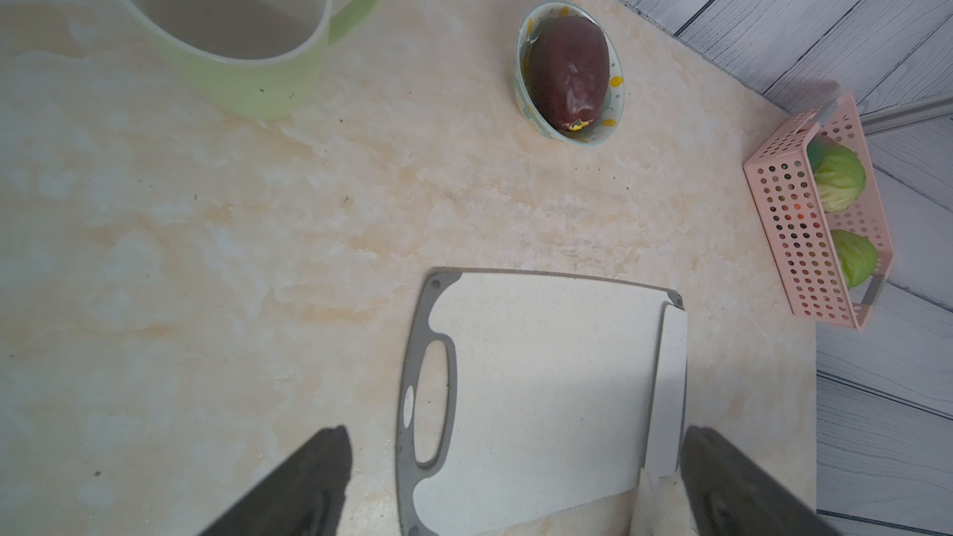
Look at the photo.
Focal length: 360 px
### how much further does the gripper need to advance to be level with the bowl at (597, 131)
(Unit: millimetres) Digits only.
279

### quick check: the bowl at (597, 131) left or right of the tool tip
right

